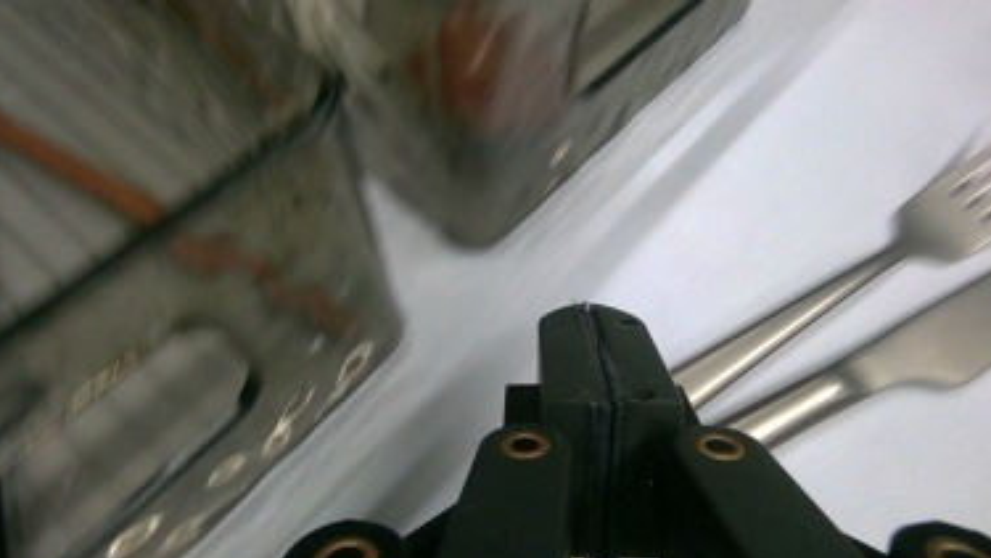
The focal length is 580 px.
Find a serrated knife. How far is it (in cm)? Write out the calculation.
Pixel: (950, 342)
Endpoints: (906, 321), (942, 386)
Apparent size = sqrt((942 - 906)**2 + (386 - 321)**2) = 74 px
Real size ~ 1.9 cm
Distance = focal length * real size / apparent size = 580 * 1.9 / 74 = 14.9 cm
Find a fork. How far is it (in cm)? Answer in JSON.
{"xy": [971, 204], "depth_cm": 17.7}
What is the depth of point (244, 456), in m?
0.114
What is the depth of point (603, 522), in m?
0.080
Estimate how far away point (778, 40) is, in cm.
20.7
